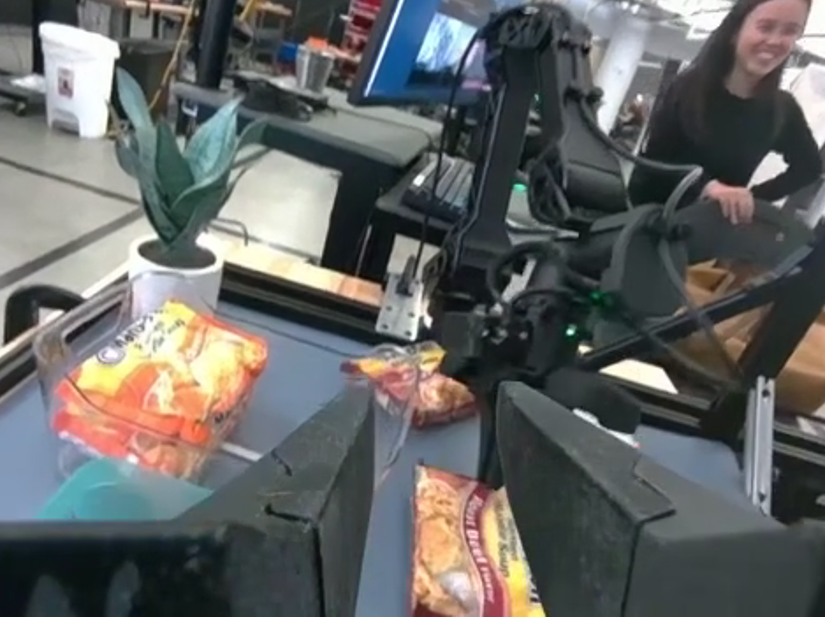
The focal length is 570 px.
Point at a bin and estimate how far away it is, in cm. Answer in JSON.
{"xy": [78, 51], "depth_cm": 330.2}
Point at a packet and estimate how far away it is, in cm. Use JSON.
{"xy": [474, 582], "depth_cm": 38.8}
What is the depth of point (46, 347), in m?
0.393
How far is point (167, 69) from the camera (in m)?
3.662
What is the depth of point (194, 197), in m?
0.546
